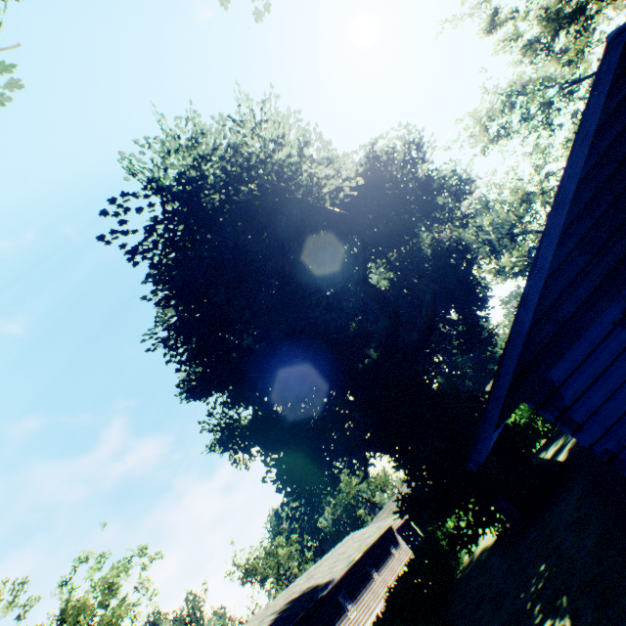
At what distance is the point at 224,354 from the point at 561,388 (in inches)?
779

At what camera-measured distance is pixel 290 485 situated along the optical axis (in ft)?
73.1

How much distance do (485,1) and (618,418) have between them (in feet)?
93.7

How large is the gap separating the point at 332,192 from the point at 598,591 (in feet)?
59.2

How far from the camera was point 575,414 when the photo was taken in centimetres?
454

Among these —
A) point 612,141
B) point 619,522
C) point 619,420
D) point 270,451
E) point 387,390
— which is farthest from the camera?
point 270,451

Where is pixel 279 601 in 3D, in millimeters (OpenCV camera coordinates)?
(-2699, 23037, 25031)

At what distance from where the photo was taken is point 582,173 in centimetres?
502

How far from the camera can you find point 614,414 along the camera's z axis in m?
4.32

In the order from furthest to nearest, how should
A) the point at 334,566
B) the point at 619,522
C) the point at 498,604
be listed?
the point at 334,566, the point at 498,604, the point at 619,522

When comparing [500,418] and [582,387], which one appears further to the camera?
[500,418]

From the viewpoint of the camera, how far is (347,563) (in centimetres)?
2577

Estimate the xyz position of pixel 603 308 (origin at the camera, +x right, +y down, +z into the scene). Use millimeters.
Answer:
(4246, -64, 4582)

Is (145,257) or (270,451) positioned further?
(270,451)

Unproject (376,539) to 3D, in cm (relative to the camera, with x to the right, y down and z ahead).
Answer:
(643, 2308, 3191)

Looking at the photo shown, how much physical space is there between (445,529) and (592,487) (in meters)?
11.9

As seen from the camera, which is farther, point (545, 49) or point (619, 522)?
point (545, 49)

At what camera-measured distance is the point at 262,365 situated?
1902 centimetres

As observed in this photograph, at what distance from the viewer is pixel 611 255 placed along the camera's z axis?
183 inches

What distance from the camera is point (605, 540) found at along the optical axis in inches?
334

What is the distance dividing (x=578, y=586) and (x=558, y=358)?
303 inches

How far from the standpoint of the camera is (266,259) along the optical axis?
16078 mm

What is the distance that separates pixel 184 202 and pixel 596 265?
528 inches
